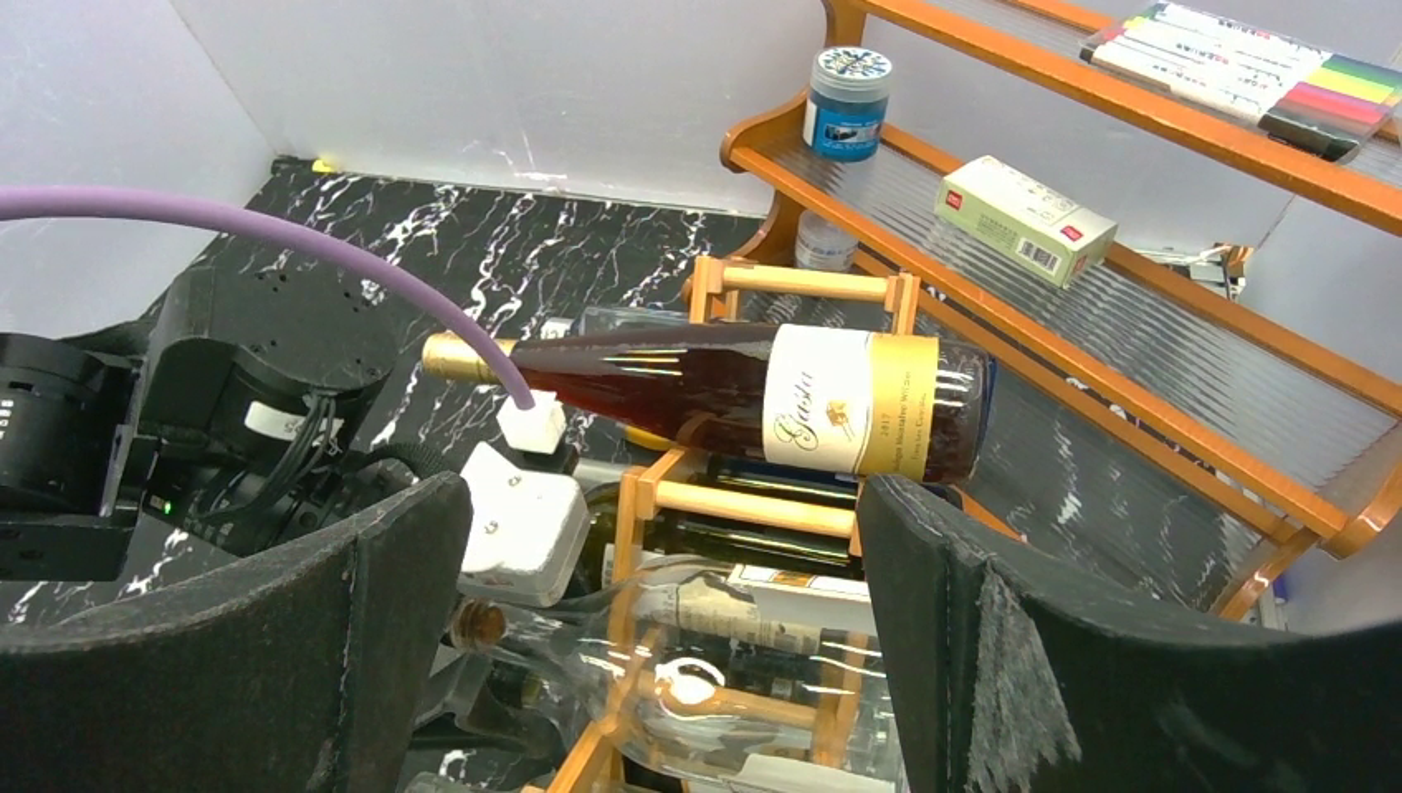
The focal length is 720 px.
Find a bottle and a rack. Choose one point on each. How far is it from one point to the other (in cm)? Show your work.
Bottle: at (839, 400), depth: about 34.6 cm
Rack: at (1244, 417), depth: about 42.5 cm
Difference in the image plane: about 25.9 cm
Depth difference = 42.5 - 34.6 = 7.9 cm
Distance = sqrt(difference in the image plane^2 + depth difference^2) = sqrt(25.9^2 + 7.9^2) = 27.1 cm
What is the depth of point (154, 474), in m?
0.251
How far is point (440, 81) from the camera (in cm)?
81.4
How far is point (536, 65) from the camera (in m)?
0.764
